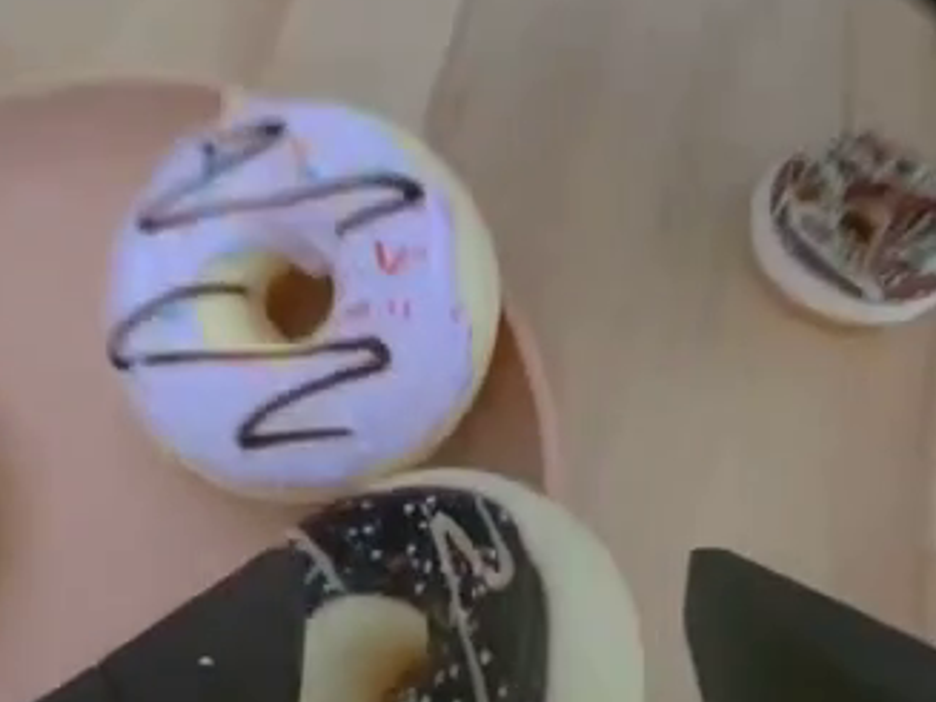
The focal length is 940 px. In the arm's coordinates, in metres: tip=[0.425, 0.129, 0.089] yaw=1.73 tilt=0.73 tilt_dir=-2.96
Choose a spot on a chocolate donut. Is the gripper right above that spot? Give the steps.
Chocolate donut: at (416, 542)
Going straight down, the gripper lands at: (501, 623)
Gap right in the picture ≈ -0.011 m
Gap up in the picture ≈ 0.012 m
Picture right, in the arm's axes = (cos(yaw), sin(yaw)) = (cos(1.73), sin(1.73)) = (-0.159, 0.987)
Picture up, in the arm's axes = (-sin(yaw), cos(yaw)) = (-0.987, -0.159)
Move = gap right * picture right + gap up * picture up = -0.011 * (-0.159, 0.987) + 0.012 * (-0.987, -0.159) = (-0.010, -0.013) m
Goal = tip + move = (0.425, 0.129) + (-0.010, -0.013) = (0.415, 0.116) m
Length of the move = sqrt((-0.010)^2 + (-0.013)^2) = 0.016 m
Lined up (within 0.02 m)? 0.016 < 0.02, so yes
